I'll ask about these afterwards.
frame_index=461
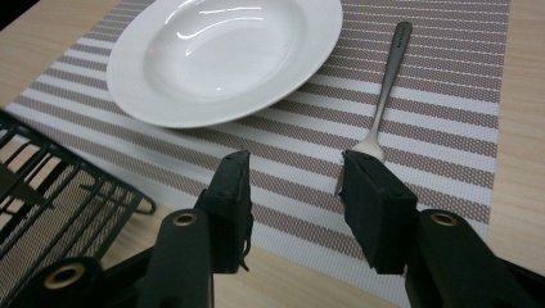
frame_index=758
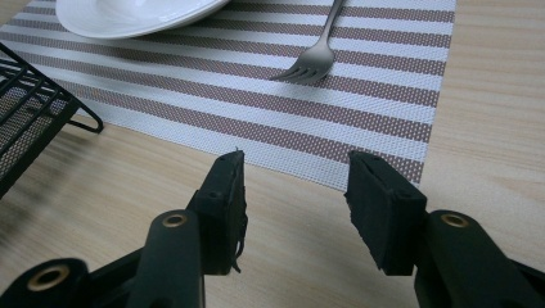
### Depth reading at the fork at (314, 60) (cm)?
17.8 centimetres

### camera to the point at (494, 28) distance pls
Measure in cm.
16.3 centimetres

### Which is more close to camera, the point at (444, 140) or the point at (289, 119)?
the point at (444, 140)

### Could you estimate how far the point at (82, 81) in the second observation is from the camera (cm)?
23.0 centimetres

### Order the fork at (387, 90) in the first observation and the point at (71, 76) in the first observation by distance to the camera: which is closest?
the fork at (387, 90) in the first observation

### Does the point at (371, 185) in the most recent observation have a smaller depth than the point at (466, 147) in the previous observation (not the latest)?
yes

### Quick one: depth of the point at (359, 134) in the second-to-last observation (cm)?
20.2 centimetres

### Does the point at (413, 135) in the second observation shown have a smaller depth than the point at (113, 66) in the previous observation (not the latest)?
yes

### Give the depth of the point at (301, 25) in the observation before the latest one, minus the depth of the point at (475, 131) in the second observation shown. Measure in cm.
10.9 centimetres

